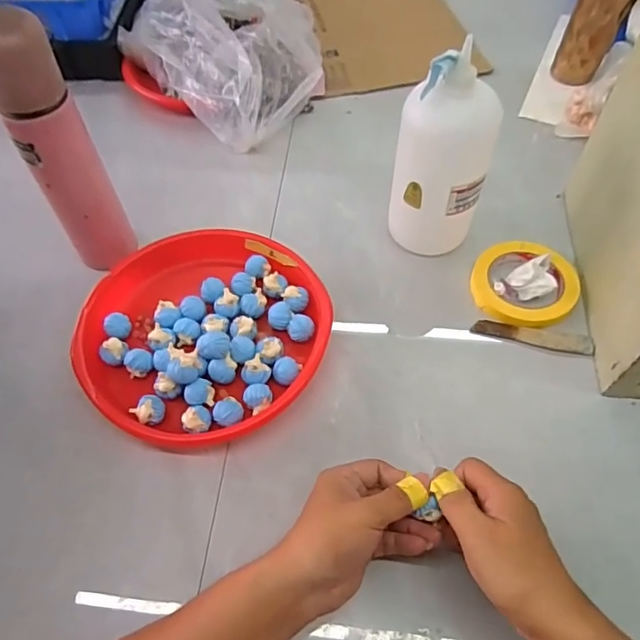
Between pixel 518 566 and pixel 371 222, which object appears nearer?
pixel 518 566

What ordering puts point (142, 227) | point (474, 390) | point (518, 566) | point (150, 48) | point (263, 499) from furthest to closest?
point (150, 48), point (142, 227), point (474, 390), point (263, 499), point (518, 566)

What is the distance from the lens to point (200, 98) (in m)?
0.695

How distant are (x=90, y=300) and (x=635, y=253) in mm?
526

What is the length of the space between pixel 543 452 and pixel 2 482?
19.61 inches

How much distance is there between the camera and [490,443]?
0.469m

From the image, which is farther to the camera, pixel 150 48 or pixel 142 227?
pixel 150 48

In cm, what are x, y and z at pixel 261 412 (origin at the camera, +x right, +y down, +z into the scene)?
(-5.5, 8.7, 46.7)

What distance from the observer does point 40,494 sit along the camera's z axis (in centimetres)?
44.8

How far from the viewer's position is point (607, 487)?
44.8 cm

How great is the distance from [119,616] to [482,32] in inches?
39.83

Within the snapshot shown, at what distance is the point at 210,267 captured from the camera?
0.581 metres

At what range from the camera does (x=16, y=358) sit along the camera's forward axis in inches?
20.98

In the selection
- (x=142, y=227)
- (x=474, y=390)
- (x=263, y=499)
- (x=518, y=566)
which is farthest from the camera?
(x=142, y=227)

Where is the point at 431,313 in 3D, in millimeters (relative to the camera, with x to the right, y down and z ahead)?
(119, -5, 556)

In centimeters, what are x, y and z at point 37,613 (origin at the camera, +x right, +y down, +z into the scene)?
(-22.7, 23.7, 38.8)

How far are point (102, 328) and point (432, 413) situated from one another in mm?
345

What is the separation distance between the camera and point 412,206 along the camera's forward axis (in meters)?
0.548

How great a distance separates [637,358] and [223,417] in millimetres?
366

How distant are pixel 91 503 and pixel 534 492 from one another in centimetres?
39.7

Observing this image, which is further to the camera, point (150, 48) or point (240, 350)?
point (150, 48)

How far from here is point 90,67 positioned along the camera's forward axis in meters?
0.814

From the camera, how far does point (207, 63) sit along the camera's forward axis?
2.283 feet
